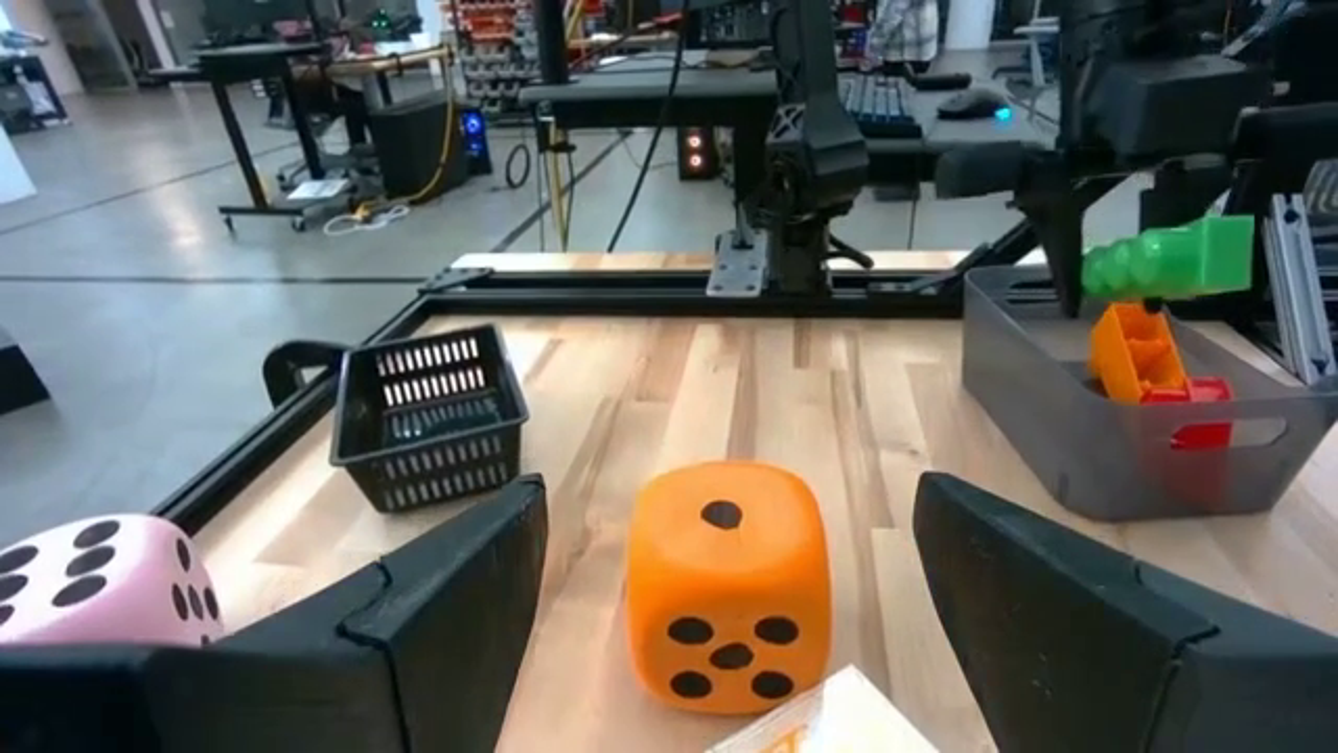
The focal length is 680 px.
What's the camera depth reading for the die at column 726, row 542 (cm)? 27
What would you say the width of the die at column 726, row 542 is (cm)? 8
